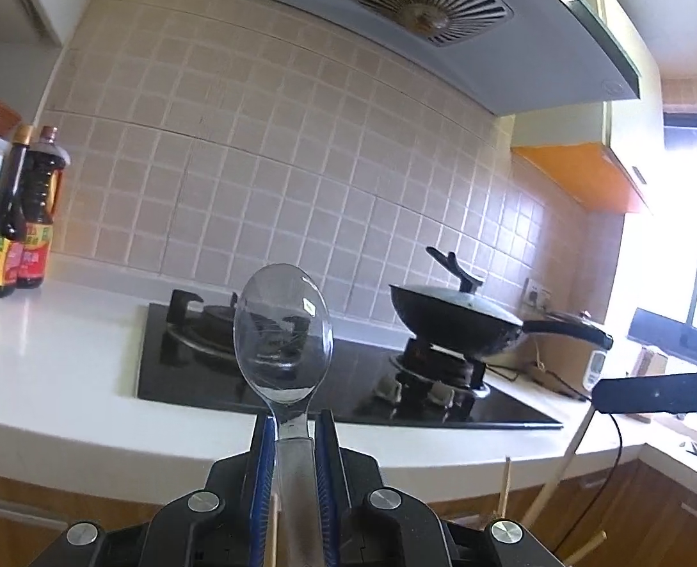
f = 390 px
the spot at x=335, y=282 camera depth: 37.4 inches
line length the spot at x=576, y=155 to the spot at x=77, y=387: 50.0 inches
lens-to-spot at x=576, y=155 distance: 39.2 inches
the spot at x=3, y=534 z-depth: 7.2 inches
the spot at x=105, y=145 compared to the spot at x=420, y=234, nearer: the spot at x=105, y=145
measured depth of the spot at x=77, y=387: 11.0 inches
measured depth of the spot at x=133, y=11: 24.9 inches
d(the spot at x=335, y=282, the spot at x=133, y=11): 32.3 inches
